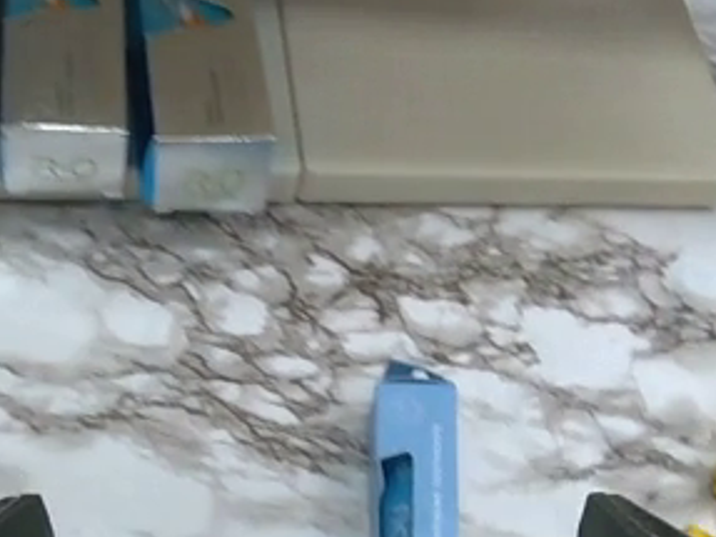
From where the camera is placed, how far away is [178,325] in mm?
420

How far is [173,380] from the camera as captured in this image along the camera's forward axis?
406 millimetres

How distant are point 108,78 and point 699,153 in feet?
0.96

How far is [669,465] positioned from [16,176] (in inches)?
12.13

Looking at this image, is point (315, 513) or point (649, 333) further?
point (649, 333)

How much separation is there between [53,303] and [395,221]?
0.16m

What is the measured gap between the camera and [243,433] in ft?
1.32

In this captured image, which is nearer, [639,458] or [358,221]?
[639,458]

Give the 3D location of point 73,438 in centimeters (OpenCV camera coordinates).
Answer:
(-11.4, 6.8, 38.4)

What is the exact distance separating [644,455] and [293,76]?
239 millimetres

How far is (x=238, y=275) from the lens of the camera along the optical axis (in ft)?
1.44

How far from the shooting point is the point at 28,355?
398mm

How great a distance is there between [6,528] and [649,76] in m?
0.46

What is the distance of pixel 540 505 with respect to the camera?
1.359 ft

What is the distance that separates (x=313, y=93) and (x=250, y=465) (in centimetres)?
17.8

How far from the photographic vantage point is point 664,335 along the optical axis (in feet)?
1.56

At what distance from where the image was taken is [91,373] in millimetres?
400

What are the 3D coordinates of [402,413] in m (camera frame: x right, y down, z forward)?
(0.017, 0.056, 0.377)

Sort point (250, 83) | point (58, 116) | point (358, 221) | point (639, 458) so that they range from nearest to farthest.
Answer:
point (58, 116)
point (250, 83)
point (639, 458)
point (358, 221)

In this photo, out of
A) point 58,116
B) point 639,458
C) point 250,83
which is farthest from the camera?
point 639,458

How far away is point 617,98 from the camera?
51.0 cm

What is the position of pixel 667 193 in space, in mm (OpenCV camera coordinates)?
(155, -37, 499)

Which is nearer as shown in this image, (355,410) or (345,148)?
(355,410)
